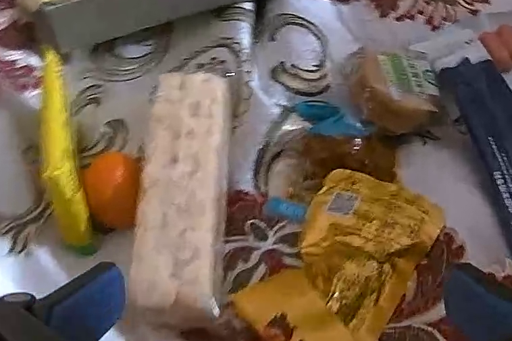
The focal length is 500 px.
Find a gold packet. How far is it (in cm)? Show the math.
Position in the image: (369, 232)
Edges: (304, 224), (408, 283)
Span in pixels = √((408 - 304)² + (283 - 224)²) = 120 px
True span ≈ 5.5 cm
Distance from the camera = focal length · true span / span in pixels = 500 · 5.5 / 120 = 22.9 cm
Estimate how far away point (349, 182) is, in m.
0.24
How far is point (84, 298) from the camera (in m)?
0.11
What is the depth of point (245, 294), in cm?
20.0
